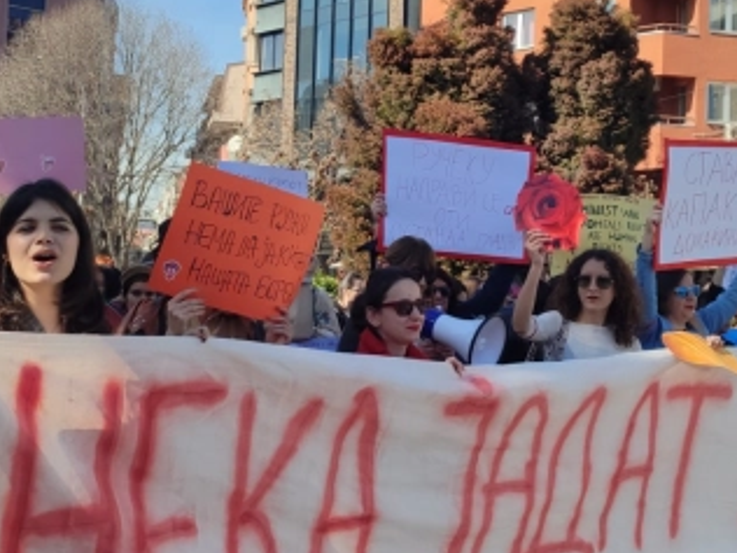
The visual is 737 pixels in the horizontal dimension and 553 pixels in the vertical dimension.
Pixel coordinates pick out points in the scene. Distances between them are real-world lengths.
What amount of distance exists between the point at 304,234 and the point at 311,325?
1.71 metres

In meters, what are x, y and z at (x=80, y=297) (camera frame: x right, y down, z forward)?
(-0.73, 0.05, 3.13)

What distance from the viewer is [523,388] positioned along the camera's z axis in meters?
3.99

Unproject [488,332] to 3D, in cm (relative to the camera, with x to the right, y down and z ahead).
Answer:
(45, 21, 456)

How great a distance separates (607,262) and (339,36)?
38.0m

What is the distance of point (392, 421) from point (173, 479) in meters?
0.76

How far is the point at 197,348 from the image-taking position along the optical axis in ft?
10.6

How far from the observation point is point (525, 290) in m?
4.65

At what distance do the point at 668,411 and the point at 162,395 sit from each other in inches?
83.0

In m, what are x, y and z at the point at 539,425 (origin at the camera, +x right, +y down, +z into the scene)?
(0.57, 0.50, 4.04)

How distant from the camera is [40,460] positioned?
2914 millimetres

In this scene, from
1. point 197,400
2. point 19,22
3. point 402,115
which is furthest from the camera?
point 19,22

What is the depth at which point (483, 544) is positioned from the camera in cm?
386

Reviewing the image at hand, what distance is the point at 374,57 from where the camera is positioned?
25.3 meters

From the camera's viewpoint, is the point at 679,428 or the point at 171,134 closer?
the point at 679,428

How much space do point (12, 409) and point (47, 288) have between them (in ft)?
1.15

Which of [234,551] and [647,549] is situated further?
[647,549]

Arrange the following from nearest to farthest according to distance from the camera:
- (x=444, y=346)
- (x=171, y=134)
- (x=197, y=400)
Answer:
(x=197, y=400) → (x=444, y=346) → (x=171, y=134)

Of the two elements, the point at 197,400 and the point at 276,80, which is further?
the point at 276,80

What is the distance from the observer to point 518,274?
6225 mm

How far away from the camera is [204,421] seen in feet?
10.6

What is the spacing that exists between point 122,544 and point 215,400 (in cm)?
44

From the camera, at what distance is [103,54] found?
3103 cm
